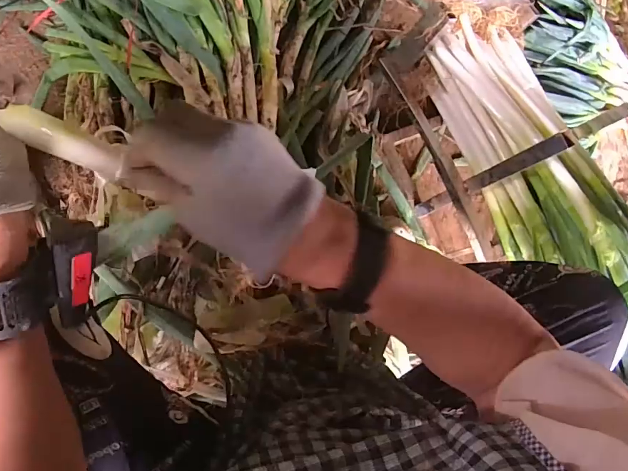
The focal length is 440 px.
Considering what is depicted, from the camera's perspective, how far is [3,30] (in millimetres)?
696

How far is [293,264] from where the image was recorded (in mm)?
255

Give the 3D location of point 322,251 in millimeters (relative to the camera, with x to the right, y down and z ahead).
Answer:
(5, 10, 257)

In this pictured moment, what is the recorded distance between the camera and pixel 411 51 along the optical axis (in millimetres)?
735

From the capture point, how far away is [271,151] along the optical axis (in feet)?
0.846

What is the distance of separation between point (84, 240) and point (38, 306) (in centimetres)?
5.0

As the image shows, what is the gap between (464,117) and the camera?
706 mm

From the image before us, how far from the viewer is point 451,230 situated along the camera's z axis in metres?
0.972

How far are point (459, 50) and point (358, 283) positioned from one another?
57.6 cm

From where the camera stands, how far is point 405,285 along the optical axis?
0.931 ft

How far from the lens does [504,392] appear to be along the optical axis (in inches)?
10.60

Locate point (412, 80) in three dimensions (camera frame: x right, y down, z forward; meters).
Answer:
(0.186, -0.277, 0.742)

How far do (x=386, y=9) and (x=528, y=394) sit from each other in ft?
3.480

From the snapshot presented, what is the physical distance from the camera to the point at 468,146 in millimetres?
726

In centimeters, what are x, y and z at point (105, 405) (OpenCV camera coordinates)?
(-16.2, 13.5, 30.0)
